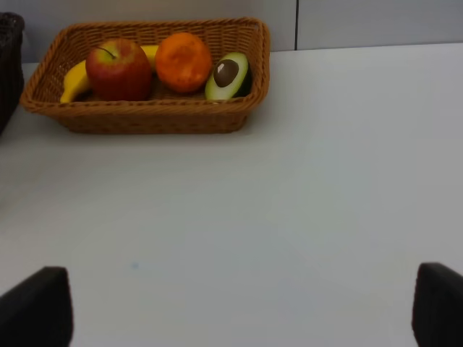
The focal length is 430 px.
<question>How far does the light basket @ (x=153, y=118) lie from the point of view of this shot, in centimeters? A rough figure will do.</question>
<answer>Depth: 52 cm.</answer>
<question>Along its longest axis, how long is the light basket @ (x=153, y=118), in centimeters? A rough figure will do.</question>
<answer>29 cm.</answer>
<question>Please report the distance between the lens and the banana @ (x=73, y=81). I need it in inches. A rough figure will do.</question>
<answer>It's 22 in away.</answer>
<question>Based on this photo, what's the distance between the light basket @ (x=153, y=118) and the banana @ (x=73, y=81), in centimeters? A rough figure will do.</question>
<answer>Close to 13 cm.</answer>
